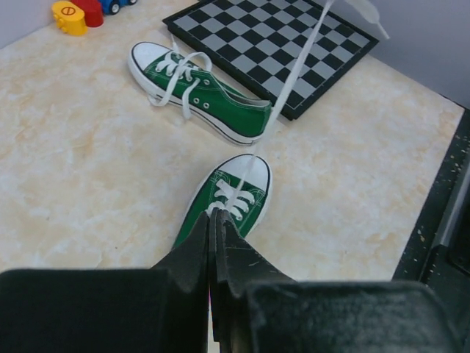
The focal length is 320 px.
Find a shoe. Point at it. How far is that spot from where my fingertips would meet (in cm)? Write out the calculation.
Where the fingertips would meet: at (215, 218), depth ≈ 14.9 cm
Shoe: at (176, 82), depth ≈ 49.1 cm
Ahead = object depth − fingertip depth = 49.1 − 14.9 = 34.2 cm
Right of the fingertips ≈ -6.0 cm
Down from the fingertips ≈ -16.4 cm
Straight-line distance = √(ahead² + right² + down²) = √(34.2² + (-6.0)² + (-16.4)²) = 38.4 cm
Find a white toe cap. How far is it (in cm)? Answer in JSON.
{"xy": [148, 51], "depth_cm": 51.7}
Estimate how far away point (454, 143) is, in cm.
57.9
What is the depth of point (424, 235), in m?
0.469
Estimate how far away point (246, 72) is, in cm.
55.6
